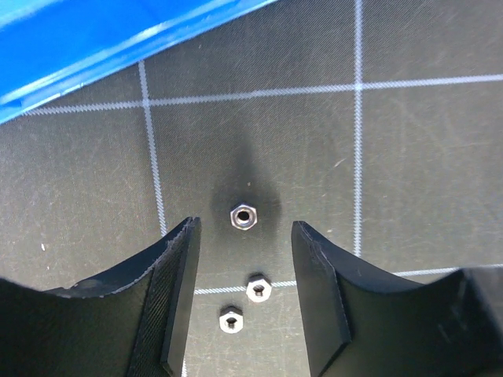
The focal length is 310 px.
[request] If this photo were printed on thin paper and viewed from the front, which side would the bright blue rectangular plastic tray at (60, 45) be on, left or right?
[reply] Left
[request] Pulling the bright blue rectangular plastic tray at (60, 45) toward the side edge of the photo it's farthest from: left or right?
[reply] Right
